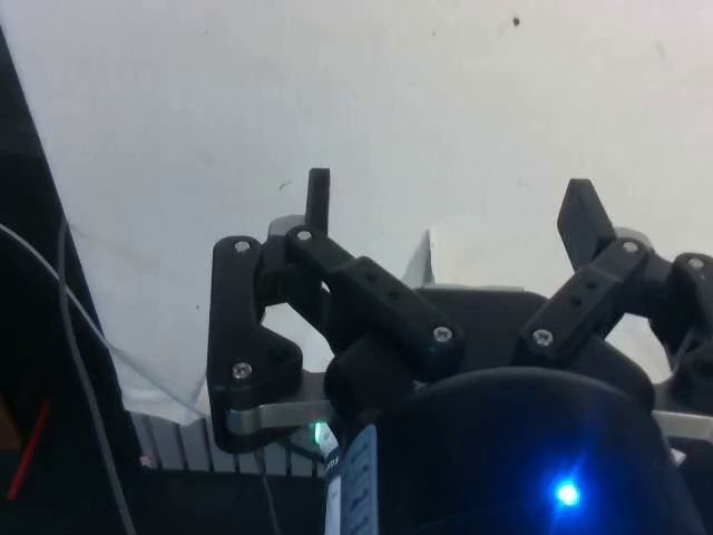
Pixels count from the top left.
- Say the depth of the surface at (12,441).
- I'd estimate 118.1 centimeters.
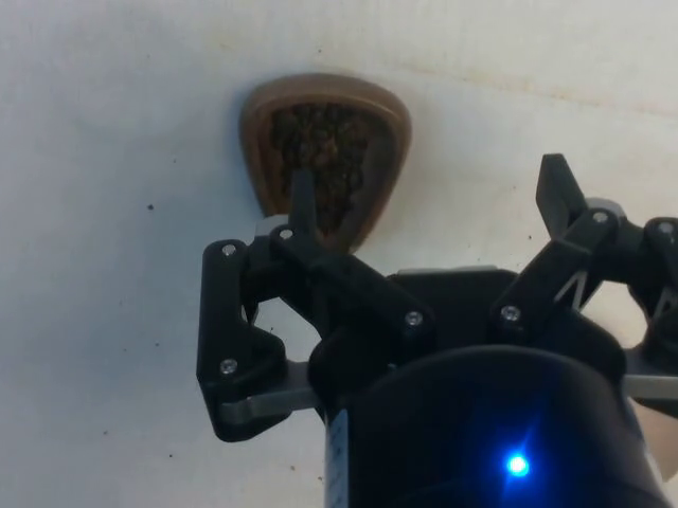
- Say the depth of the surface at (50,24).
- I'd estimate 27.8 centimeters.
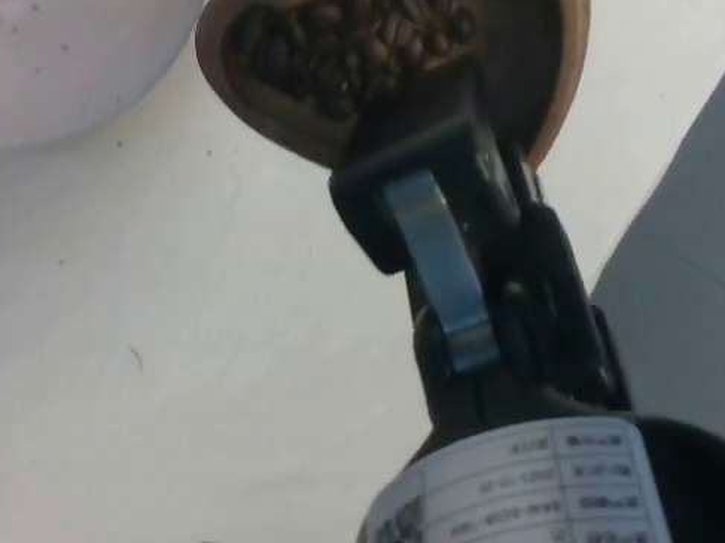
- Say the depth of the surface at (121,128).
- I'd estimate 34.6 centimeters.
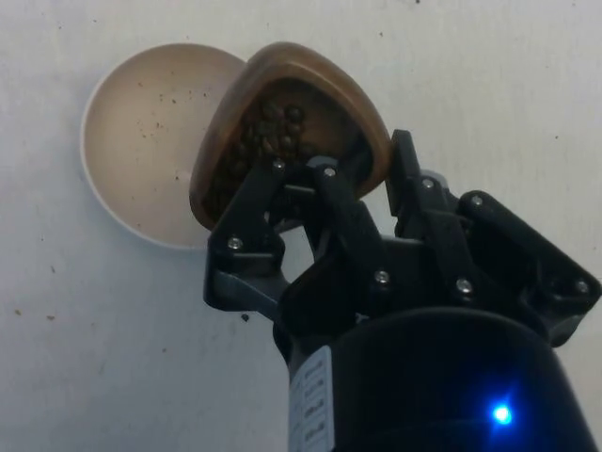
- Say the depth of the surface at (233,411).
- I'd estimate 46.0 centimeters.
